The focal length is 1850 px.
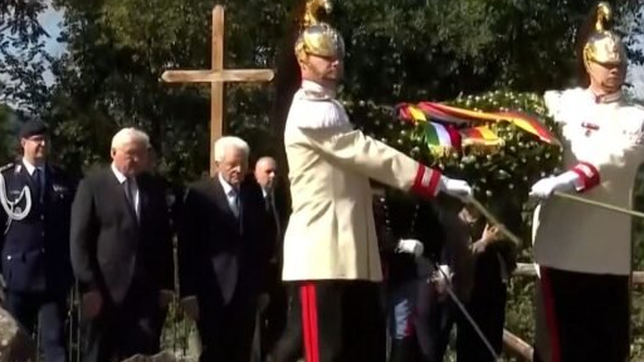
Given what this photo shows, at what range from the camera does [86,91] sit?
24.7m

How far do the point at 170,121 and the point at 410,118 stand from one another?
1592cm

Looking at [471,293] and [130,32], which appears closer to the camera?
[471,293]

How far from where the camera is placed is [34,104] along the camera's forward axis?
25552 mm

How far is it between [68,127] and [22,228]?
528 inches

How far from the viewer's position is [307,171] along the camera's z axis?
777cm

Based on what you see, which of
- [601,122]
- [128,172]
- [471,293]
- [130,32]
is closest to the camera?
[601,122]

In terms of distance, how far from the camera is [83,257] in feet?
34.3

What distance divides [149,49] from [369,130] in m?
14.2

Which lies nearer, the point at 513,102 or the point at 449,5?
the point at 513,102

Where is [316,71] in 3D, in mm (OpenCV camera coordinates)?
(-24, -460, 7717)

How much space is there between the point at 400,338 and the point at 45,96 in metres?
13.6

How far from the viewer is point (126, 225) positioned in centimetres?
1053

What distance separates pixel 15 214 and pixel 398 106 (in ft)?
10.6

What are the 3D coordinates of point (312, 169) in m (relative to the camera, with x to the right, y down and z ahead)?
(-0.04, -0.05, 7.76)

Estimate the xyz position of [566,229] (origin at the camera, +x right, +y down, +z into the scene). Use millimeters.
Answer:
(1058, 210, 7958)

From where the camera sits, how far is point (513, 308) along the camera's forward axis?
16.3 meters

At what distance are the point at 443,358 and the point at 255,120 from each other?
7719mm

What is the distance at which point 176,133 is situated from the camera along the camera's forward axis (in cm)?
2389

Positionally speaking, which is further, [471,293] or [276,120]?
[471,293]

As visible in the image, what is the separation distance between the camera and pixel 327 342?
767 centimetres

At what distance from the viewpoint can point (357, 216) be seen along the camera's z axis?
25.5ft

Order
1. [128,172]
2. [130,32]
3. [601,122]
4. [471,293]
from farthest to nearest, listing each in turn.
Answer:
[130,32]
[471,293]
[128,172]
[601,122]
